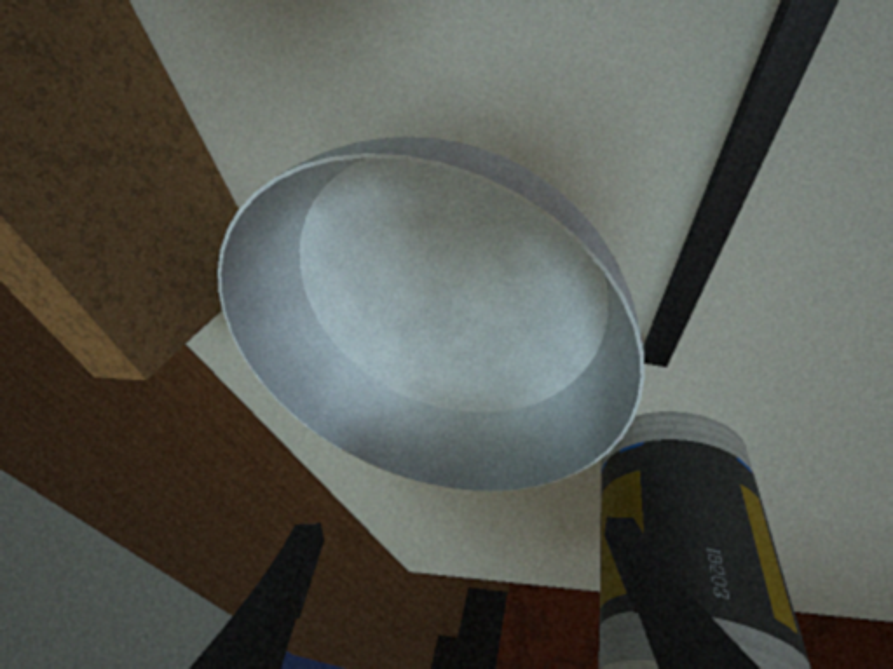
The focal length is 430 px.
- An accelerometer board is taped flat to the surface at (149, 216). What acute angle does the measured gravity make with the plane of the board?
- 0 deg
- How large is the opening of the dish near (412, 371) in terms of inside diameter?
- 147 millimeters
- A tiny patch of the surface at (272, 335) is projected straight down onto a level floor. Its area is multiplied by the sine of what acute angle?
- 10 deg
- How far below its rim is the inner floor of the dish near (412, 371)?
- 38 millimeters
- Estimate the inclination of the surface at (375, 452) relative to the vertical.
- 3 deg
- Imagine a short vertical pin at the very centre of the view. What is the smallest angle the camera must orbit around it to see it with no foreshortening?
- 47 deg
